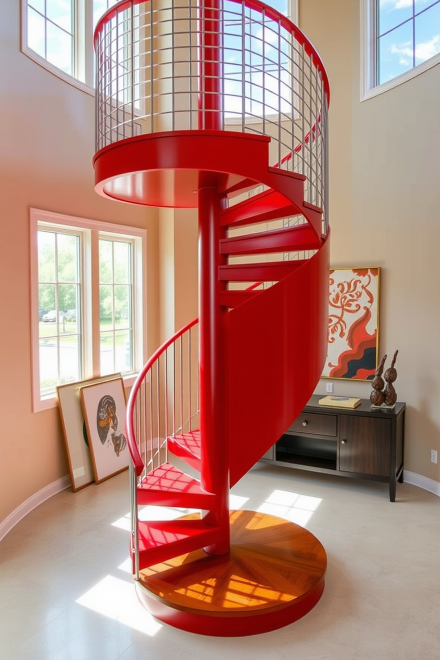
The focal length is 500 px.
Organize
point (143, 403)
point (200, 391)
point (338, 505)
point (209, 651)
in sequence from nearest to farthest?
point (209, 651) → point (200, 391) → point (338, 505) → point (143, 403)

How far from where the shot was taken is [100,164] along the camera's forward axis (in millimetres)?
2679

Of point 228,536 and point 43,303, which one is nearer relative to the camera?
point 228,536

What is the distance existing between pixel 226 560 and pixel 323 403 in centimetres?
184

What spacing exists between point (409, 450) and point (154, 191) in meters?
3.20

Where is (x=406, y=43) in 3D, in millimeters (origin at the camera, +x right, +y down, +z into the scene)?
(1646, -2532, 4363)

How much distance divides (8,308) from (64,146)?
1.49 meters

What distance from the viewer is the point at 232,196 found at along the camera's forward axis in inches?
127

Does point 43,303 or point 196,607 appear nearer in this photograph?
point 196,607

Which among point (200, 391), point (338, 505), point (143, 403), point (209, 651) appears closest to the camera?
point (209, 651)

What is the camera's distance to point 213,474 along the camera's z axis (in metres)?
3.10

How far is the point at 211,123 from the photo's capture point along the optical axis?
310 cm

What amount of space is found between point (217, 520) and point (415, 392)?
2306 millimetres

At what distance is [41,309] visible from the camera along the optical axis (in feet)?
13.6

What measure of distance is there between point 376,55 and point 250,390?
146 inches

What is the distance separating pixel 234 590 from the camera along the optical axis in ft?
9.06

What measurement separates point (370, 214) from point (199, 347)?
8.32 feet

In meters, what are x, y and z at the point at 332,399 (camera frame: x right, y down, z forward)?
(1.04, 0.64, 4.62)

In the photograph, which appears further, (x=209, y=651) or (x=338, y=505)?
(x=338, y=505)

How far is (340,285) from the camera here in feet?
15.8

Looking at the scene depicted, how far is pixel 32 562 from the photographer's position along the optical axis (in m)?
3.20

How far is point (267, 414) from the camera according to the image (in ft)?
9.00

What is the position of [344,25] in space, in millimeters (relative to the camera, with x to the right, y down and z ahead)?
(1191, -2922, 4733)
